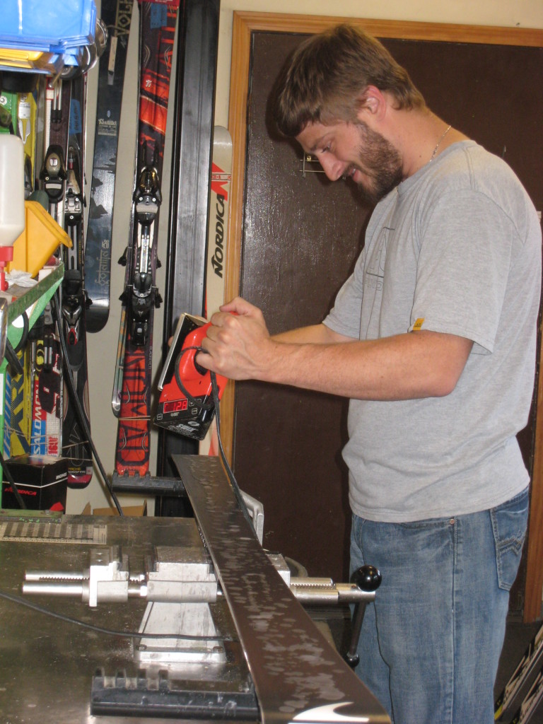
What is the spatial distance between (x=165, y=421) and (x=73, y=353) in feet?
5.05

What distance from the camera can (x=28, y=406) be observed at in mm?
2629

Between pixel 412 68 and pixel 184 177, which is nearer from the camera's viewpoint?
pixel 184 177

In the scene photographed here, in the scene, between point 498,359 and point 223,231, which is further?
point 223,231

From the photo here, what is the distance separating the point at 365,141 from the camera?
4.61 feet

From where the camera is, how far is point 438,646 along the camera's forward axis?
121 cm

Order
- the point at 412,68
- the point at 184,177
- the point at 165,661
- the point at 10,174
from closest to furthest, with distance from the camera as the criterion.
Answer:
the point at 165,661 < the point at 10,174 < the point at 184,177 < the point at 412,68

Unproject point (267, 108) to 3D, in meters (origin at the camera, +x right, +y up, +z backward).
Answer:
(-0.02, 1.09, -2.92)

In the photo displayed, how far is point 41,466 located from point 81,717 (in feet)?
5.13

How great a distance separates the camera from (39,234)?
4.56 feet

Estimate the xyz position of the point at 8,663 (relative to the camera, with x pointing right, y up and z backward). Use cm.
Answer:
(-31, -36, -81)

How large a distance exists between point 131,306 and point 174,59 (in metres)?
1.14

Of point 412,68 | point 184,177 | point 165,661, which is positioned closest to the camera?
point 165,661

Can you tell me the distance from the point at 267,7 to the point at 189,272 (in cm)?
126

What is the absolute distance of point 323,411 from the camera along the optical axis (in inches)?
120

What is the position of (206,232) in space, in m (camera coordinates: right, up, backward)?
(-0.23, 0.47, -2.47)

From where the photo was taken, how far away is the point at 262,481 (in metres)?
3.07

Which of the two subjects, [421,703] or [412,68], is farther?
[412,68]

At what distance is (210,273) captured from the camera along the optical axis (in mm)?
2756

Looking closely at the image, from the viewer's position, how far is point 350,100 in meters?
1.37

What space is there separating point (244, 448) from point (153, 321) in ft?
2.29

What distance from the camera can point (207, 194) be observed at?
245 centimetres

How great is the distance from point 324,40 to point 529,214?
58cm
